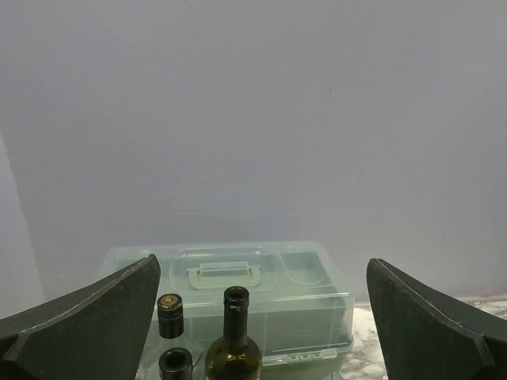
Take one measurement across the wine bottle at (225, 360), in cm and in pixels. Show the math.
Actual size ≈ 7.0 cm
Edge pixels: (205, 360), (261, 360)
Size in pixels = 261 - 205 = 56 px
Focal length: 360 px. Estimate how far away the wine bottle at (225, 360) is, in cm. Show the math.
Distance = focal length × actual size / size in pixels = 360 × 7.0 / 56 = 45.0 cm
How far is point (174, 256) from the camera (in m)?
0.615
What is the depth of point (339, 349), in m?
0.581
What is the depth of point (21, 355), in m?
0.068
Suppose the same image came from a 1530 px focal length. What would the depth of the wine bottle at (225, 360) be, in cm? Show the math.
Distance = focal length × actual size / size in pixels = 1530 × 7.0 / 56 = 191.2 cm
